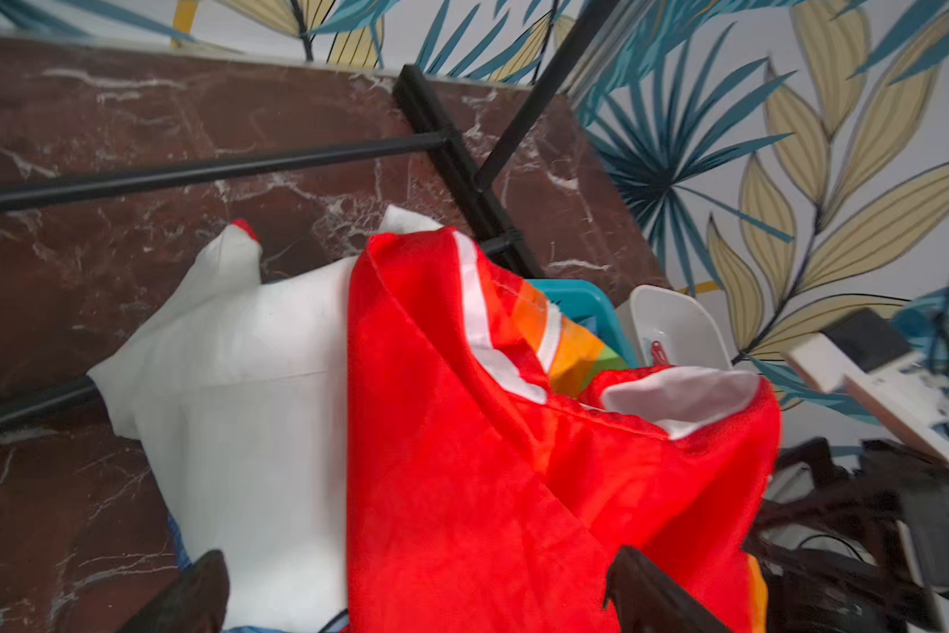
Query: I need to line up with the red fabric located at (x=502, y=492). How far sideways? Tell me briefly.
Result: Probably 4.0 centimetres to the right.
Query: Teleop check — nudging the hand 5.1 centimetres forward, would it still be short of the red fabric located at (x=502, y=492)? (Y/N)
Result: Y.
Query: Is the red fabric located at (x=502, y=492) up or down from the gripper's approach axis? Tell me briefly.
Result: Move the gripper down.
